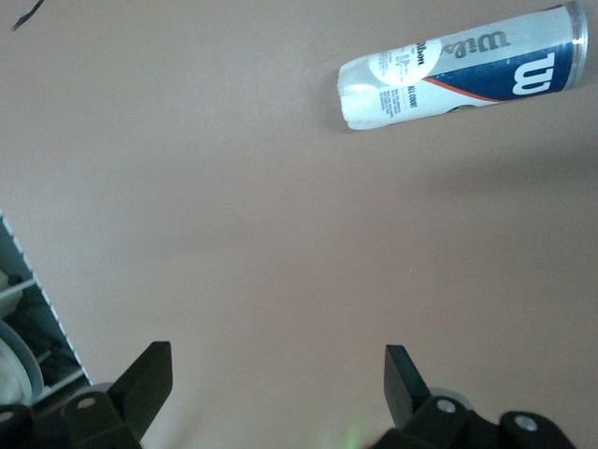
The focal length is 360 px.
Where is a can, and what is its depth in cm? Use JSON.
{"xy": [530, 55], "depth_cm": 31.8}
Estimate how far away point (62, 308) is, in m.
0.738
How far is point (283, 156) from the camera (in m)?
0.489
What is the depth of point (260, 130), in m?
0.484
